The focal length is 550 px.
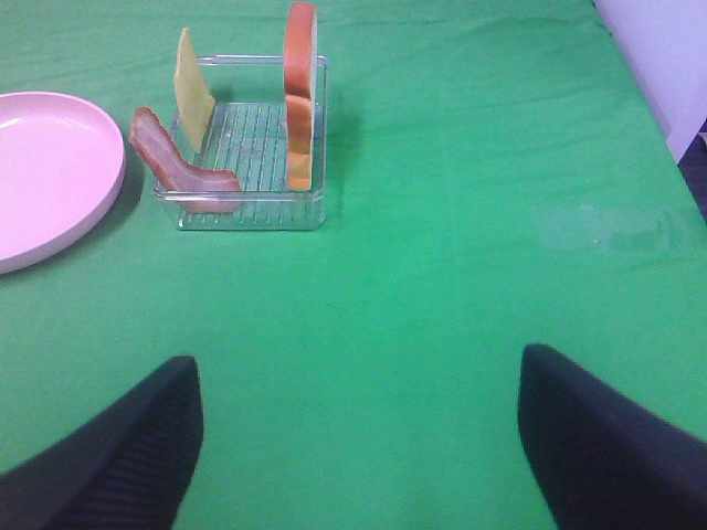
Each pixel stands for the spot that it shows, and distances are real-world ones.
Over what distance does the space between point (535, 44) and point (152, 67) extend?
433 mm

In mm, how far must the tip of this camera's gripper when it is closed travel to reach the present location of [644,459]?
60

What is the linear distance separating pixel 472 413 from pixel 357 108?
33.1 cm

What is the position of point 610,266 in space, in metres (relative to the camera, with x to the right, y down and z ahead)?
(0.204, 0.017, 0.443)

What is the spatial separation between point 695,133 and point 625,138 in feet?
0.337

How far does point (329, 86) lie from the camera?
1.935 ft

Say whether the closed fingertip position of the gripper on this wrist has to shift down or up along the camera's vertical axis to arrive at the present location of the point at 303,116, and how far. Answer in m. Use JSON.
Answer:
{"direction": "up", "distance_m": 0.130}

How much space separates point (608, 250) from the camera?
0.454 meters

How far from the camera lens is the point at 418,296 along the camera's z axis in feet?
1.385

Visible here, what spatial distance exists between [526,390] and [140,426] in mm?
75

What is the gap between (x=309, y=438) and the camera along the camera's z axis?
353 mm

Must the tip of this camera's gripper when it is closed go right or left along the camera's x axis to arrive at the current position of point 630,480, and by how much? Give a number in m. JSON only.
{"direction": "right", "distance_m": 0.039}

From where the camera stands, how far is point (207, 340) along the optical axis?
396 millimetres

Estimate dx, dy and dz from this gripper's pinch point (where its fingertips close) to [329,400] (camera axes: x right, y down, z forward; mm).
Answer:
(-16, 72, 248)

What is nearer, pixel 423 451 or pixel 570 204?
pixel 423 451

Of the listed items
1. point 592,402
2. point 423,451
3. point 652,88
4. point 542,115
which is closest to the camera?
point 592,402

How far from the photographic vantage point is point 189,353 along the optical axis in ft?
1.279

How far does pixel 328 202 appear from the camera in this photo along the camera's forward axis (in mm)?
484

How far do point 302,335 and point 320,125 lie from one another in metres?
0.231

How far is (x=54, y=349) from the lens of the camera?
39.1cm

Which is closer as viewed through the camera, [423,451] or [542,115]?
[423,451]

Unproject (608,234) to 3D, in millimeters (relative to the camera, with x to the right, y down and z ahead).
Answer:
(212, -9, 465)

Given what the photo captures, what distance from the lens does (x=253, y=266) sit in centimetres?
43.8

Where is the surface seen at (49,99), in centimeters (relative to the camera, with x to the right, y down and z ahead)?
(-28.5, -13.6, 52.3)

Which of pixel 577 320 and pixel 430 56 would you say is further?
pixel 430 56

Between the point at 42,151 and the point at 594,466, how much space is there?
1.743 feet

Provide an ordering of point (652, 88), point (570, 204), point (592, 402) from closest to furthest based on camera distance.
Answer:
point (592, 402), point (570, 204), point (652, 88)
